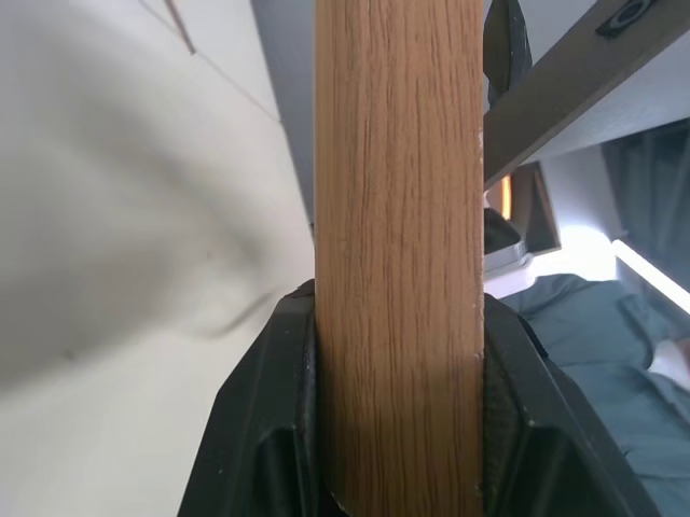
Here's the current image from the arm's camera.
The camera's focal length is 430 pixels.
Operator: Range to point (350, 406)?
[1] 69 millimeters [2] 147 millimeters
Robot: 1
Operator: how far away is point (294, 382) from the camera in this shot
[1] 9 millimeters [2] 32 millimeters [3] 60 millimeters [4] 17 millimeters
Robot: 3
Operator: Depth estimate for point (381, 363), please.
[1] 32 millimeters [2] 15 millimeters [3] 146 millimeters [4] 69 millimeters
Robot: 4
